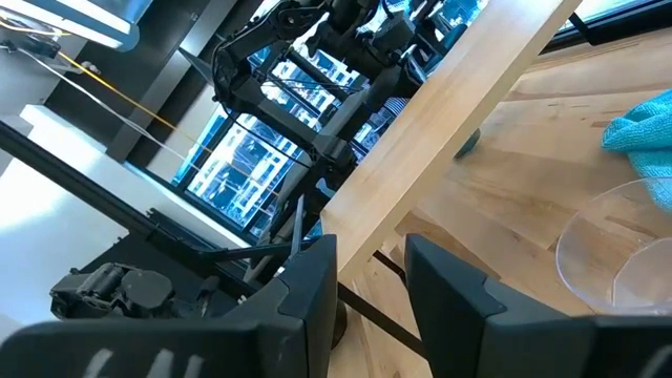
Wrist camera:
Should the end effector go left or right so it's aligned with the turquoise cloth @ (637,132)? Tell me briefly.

From what I can see, right.

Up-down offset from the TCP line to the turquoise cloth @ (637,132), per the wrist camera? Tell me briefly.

Nudge it 0.004 m up.

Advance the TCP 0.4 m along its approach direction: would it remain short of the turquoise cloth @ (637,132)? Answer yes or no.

no

